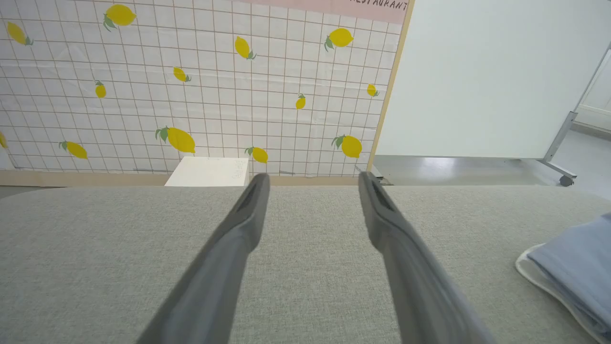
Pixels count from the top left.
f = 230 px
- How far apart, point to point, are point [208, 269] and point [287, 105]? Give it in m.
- 0.739 m
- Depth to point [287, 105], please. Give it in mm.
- 768 mm
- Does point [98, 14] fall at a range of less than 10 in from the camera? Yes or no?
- no
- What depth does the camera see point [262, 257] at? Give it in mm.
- 226 mm
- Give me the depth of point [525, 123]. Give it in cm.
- 115.0 cm
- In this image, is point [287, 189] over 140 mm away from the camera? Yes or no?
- yes
